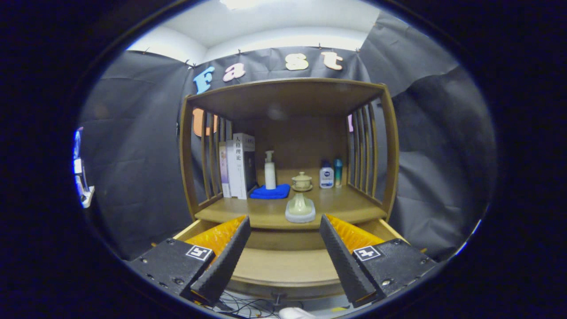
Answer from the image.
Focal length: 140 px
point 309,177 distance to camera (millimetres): 597
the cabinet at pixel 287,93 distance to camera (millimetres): 363
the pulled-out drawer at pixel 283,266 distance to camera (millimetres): 253
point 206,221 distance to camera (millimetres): 328
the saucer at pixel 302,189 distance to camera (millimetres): 566
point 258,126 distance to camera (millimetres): 644
